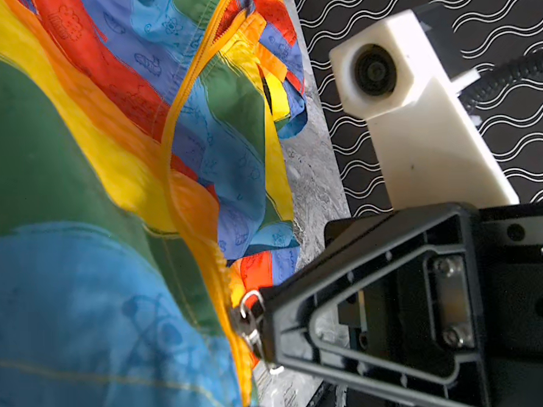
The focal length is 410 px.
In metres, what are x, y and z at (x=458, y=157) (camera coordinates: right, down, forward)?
(0.074, -0.018, 0.169)

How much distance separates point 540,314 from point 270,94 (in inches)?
14.75

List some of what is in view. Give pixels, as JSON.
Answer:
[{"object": "orange zipper band", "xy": [170, 134]}]

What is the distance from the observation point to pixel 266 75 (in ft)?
1.52

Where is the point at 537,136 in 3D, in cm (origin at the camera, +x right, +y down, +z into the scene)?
(39.7, -9.6, 63.9)

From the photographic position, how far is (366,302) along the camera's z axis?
16.1 centimetres

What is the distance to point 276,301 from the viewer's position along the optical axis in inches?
4.72

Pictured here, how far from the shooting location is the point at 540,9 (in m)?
0.62

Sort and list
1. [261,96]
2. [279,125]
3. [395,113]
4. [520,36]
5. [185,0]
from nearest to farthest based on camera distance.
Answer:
1. [395,113]
2. [185,0]
3. [261,96]
4. [279,125]
5. [520,36]

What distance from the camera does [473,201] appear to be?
0.17 m

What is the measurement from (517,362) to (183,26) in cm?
29.9

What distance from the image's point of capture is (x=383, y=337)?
157 mm

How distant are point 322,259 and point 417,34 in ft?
0.29

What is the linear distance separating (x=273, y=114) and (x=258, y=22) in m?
0.10

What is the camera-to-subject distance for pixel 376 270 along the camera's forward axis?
13.5 centimetres

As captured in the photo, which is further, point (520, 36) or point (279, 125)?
point (520, 36)

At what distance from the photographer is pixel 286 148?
57.2 cm

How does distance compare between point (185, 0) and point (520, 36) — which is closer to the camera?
point (185, 0)
